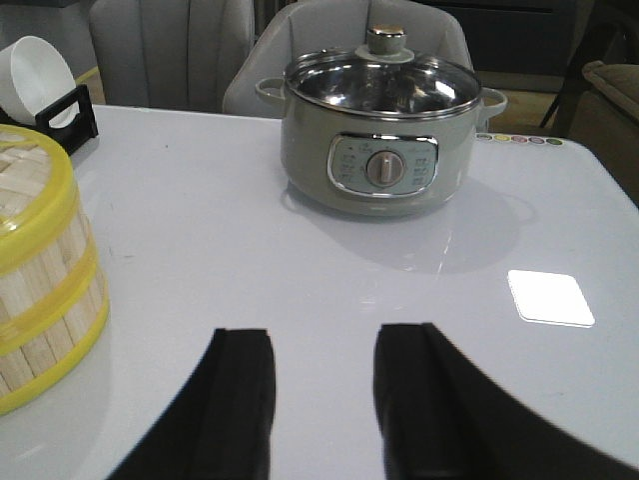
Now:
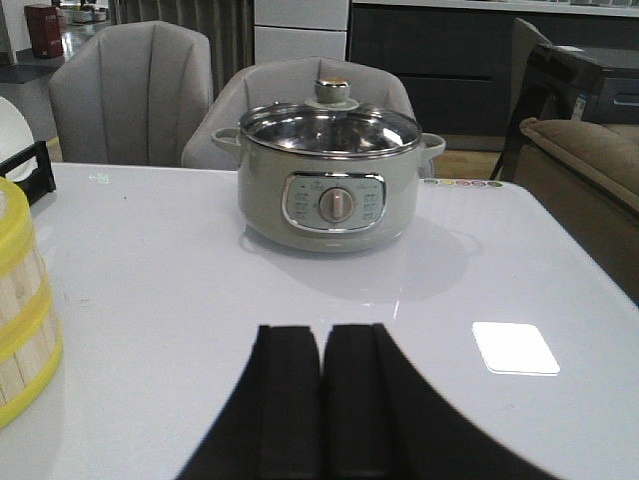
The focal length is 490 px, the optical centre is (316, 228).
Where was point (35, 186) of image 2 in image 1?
[78, 131]
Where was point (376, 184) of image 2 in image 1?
[429, 148]
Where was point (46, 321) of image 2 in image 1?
[92, 282]
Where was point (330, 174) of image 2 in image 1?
[380, 136]
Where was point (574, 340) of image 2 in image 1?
[631, 324]
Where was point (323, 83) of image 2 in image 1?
[377, 32]
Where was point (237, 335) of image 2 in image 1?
[278, 301]
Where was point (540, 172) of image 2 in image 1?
[601, 122]
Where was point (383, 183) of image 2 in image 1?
[437, 146]
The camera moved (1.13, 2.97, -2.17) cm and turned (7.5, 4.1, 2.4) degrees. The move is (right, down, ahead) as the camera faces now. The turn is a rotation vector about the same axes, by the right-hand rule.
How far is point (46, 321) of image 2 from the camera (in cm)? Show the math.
Same point in image 1: (92, 282)
Lens distortion: small
With the camera's turn undone = (92, 282) rotated by (-7.5, -4.1, -2.4) degrees = (46, 362)
Shift in y = 362 − 321 = 41 px
Pixels from centre = 362 − 228 = 134 px
Depth = (focal length × move down − pixels from centre × move ahead) / shift = (490 × 2.97 − 134 × (-2.17)) / 41 = (1455.3 − (-290.78)) / 41 = 1746.08 / 41 = 42.6 cm
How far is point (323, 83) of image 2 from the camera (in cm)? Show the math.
Same point in image 1: (377, 32)
Lens distortion: small
With the camera's turn undone = (377, 32) rotated by (-7.5, -4.1, -2.4) degrees = (333, 102)
Shift in y = 102 − 83 = 19 px
Pixels from centre = 102 − 228 = -126 px
Depth = (focal length × move down − pixels from centre × move ahead) / shift = (490 × 2.97 − (-126) × (-2.17)) / 19 = (1455.3 − 273.42) / 19 = 1181.88 / 19 = 62.2 cm
